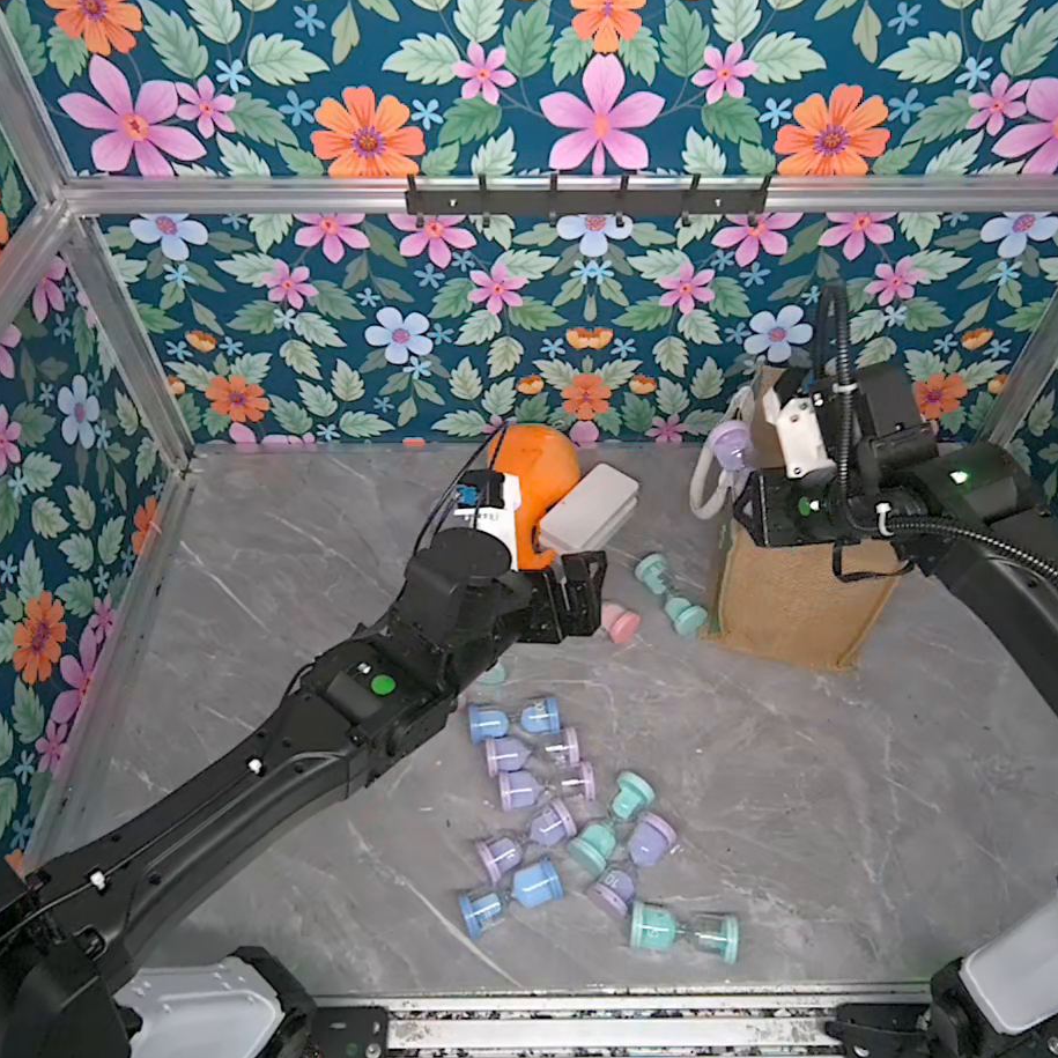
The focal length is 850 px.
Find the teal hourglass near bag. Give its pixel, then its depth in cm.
(651, 568), 105.0 cm
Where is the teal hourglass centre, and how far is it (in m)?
(634, 792), 0.883 m
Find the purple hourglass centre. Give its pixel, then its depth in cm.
(500, 855), 83.2 cm
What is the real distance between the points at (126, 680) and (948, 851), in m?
0.934
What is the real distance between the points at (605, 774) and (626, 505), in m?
0.355
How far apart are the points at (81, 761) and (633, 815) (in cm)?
64.1
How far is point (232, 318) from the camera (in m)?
1.092
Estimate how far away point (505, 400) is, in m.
1.205
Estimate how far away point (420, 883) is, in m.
0.854
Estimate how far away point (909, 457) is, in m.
0.583
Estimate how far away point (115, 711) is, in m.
0.994
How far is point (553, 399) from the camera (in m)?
1.208
